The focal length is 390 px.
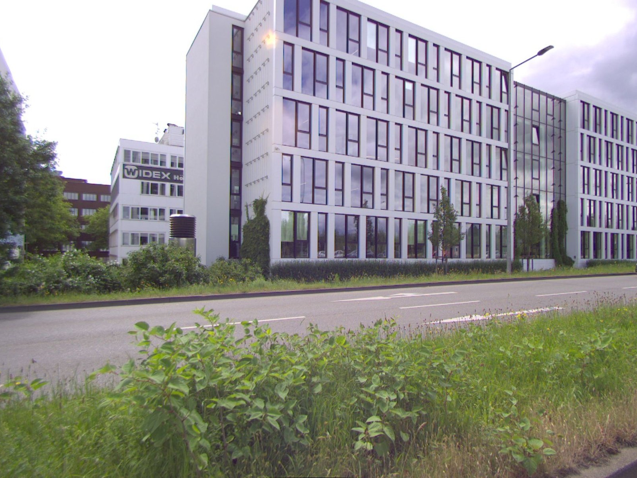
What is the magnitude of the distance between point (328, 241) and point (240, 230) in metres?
7.33

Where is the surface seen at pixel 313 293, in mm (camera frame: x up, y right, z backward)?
(-1582, -158, -11768)

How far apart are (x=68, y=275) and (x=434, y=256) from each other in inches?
1020

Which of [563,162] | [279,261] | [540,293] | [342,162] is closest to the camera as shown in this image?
[540,293]

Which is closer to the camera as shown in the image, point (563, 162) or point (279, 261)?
point (279, 261)

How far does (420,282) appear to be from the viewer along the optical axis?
1489 centimetres

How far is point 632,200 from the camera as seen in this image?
50687 millimetres

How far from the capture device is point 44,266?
1416cm

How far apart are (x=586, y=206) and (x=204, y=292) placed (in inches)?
1898

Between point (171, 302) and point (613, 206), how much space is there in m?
56.0

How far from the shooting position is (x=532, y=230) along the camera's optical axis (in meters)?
30.7

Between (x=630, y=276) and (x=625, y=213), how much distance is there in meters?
38.9

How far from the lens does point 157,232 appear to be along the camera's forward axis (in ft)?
181

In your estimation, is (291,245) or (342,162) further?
(342,162)

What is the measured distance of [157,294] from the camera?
10289 millimetres

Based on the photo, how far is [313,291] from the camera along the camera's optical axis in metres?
12.4

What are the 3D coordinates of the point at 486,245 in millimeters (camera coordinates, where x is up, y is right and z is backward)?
(-606, 15441, -36023)

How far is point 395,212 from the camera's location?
3005cm

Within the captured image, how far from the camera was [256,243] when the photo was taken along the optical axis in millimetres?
25969

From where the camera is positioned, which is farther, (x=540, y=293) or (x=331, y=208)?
(x=331, y=208)

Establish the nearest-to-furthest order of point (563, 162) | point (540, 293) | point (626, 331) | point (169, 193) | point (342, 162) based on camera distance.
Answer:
point (626, 331) → point (540, 293) → point (342, 162) → point (563, 162) → point (169, 193)

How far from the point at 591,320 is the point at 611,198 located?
5326 cm

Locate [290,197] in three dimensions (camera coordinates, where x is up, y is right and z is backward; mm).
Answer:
(2580, -1853, -25589)
